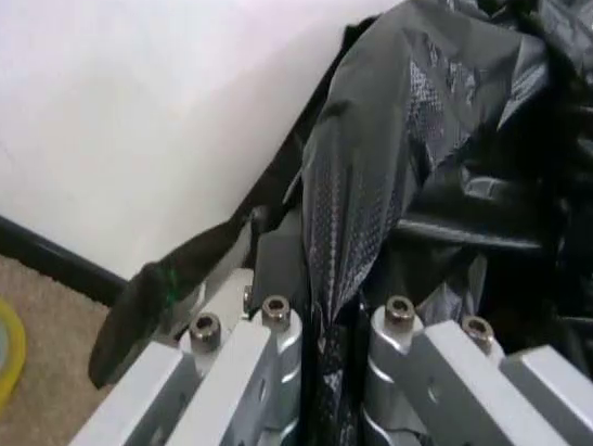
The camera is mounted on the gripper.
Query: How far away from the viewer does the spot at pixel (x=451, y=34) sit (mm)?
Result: 134
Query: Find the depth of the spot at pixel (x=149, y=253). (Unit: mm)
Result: 493
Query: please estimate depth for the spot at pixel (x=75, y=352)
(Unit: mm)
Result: 474
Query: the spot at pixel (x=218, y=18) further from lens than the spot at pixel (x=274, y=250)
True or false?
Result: true
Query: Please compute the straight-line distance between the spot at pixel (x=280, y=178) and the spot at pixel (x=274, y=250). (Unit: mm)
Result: 279
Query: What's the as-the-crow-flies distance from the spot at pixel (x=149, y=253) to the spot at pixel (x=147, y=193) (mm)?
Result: 81
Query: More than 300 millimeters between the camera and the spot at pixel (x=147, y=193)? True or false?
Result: true
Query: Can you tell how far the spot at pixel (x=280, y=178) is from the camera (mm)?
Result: 385
